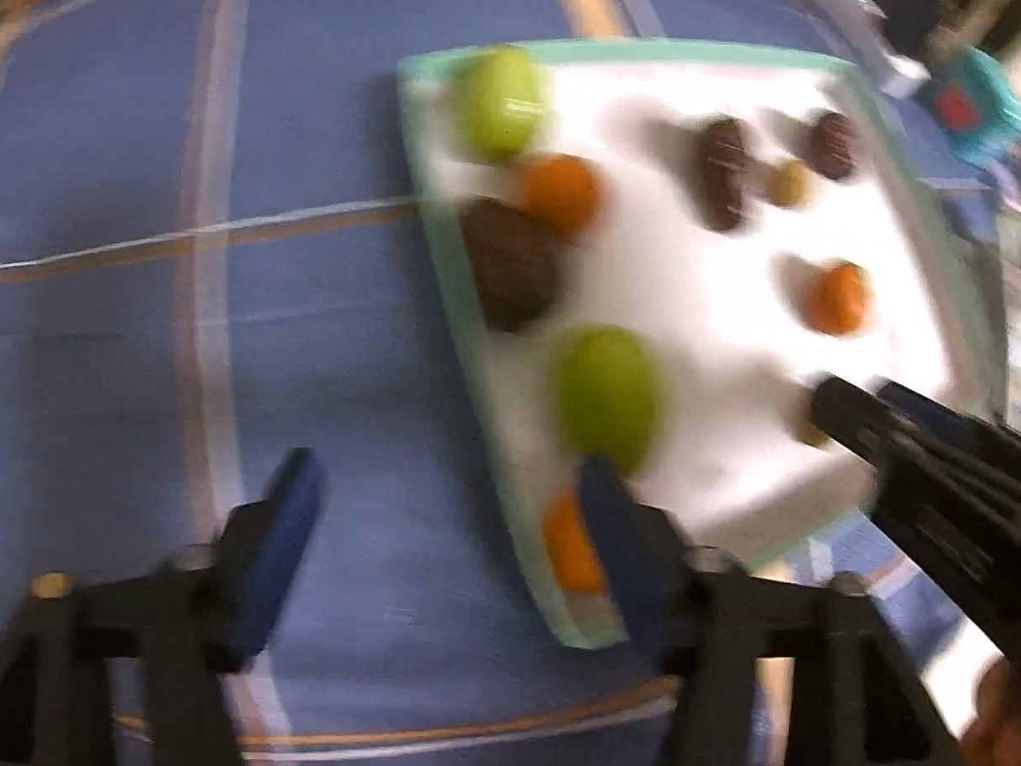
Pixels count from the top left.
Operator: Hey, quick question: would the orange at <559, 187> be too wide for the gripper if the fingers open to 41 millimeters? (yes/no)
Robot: no
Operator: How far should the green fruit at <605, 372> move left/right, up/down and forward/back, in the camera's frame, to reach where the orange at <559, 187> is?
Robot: 7 millimeters to the left / 61 millimeters up / 26 millimeters forward
